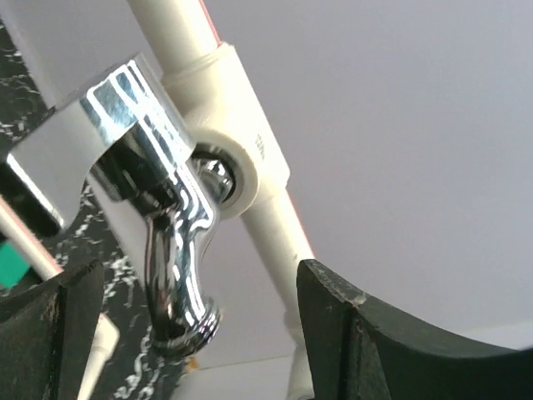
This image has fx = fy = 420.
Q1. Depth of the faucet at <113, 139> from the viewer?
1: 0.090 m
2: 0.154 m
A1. 1: 0.090 m

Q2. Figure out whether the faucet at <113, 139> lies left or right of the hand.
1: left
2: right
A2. 1: left

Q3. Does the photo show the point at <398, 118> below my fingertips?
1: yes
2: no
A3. 2: no

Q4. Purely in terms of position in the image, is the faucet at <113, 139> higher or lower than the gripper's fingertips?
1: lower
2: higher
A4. 2: higher

